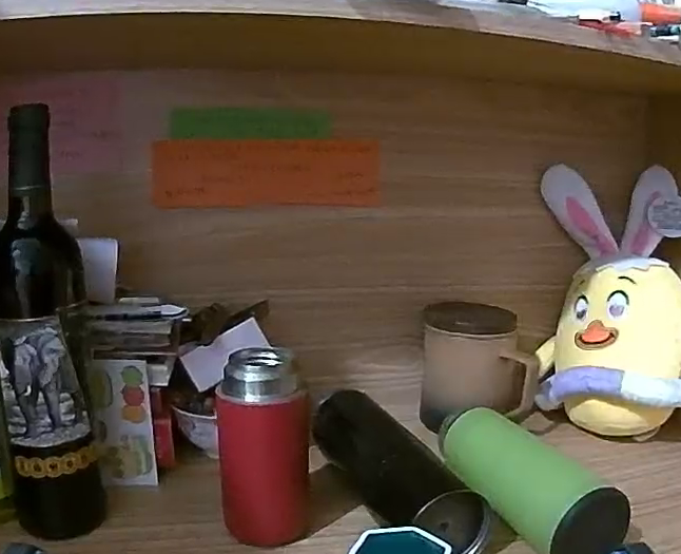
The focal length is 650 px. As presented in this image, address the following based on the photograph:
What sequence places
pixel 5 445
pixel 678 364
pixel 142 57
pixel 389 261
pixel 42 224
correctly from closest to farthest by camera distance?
pixel 42 224, pixel 5 445, pixel 142 57, pixel 678 364, pixel 389 261

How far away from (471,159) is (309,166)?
16.5 centimetres

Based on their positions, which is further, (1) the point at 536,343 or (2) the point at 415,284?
(1) the point at 536,343

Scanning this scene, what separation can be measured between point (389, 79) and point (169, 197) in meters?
0.234

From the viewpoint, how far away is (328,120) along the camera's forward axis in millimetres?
596

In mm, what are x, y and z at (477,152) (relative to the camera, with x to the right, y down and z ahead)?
(136, -127, 637)

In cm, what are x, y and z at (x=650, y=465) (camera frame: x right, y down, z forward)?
(29.1, 16.7, 53.5)

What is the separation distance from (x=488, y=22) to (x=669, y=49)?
156mm

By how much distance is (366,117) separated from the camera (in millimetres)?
605

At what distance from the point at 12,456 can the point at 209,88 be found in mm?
356

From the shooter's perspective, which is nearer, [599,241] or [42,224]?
[42,224]

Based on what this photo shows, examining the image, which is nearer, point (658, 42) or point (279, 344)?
point (658, 42)

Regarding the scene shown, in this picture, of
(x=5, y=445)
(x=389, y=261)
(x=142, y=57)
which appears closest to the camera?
(x=5, y=445)

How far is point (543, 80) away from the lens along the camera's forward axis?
60.4cm

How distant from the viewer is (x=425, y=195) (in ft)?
2.075

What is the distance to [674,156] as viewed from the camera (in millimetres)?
628

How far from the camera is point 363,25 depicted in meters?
0.394

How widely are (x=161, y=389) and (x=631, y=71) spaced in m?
0.465

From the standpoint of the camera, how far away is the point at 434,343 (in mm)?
591

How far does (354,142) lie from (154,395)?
295 mm

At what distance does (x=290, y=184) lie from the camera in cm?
59.9

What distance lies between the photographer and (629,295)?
567 millimetres

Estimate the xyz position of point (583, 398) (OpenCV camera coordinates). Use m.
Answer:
(0.229, 0.109, 0.571)
